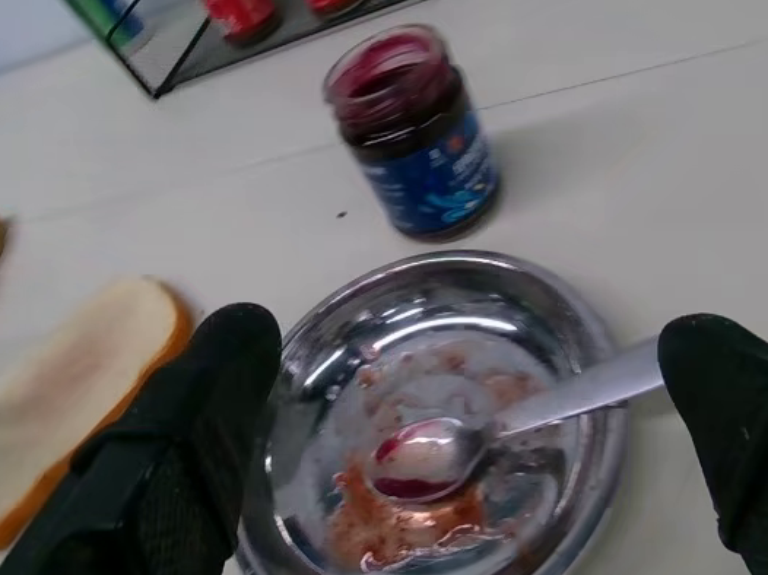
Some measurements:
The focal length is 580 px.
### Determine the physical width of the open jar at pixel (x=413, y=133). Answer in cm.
roughly 5.3 cm

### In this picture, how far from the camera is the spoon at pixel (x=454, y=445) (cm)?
roughly 20.6 cm

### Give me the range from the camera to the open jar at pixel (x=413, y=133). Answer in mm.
roughly 231 mm

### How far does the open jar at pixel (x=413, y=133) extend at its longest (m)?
roughly 0.093 m

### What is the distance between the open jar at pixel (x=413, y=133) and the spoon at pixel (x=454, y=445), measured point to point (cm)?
roughly 12.3 cm

